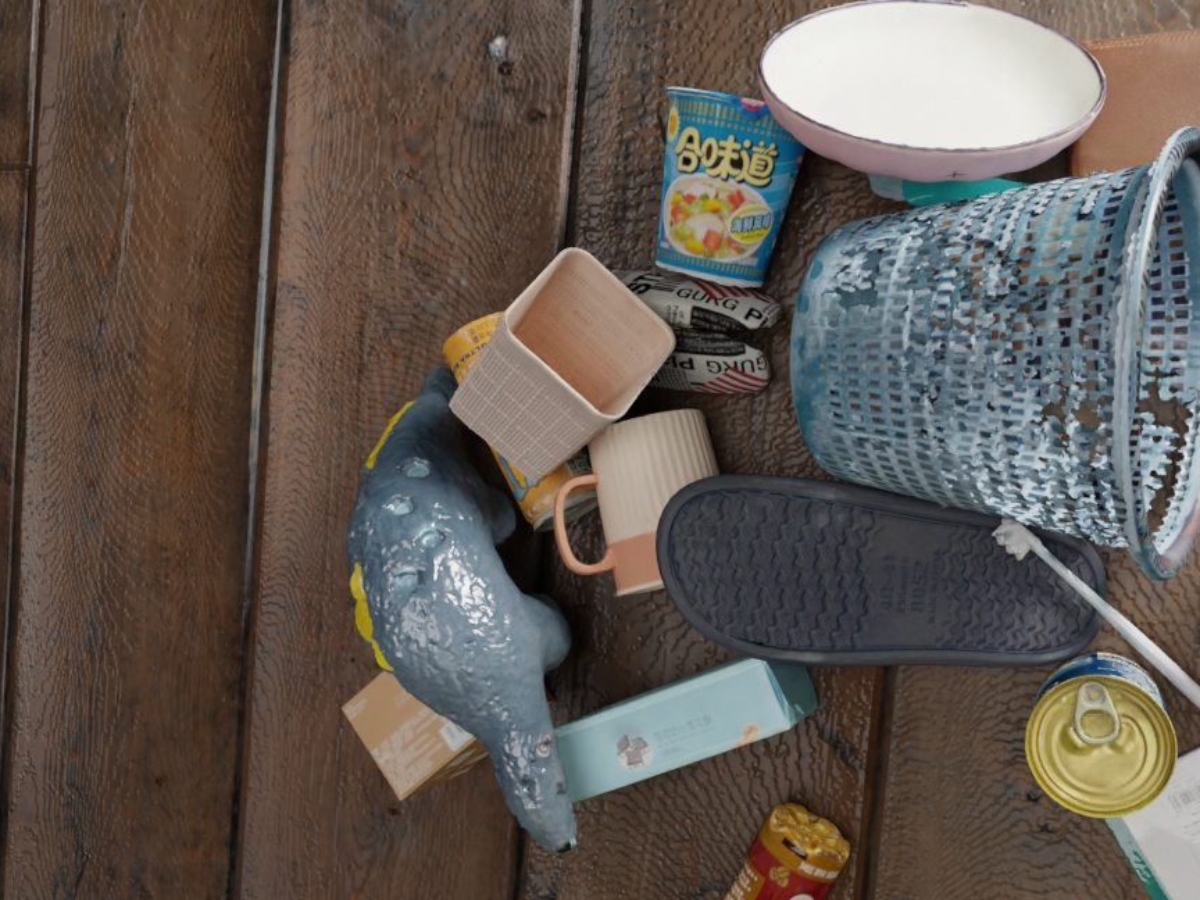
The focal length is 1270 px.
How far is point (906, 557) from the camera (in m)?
0.738
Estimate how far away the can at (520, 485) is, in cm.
87.3
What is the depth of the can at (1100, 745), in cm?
71.7
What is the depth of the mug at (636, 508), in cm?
82.2
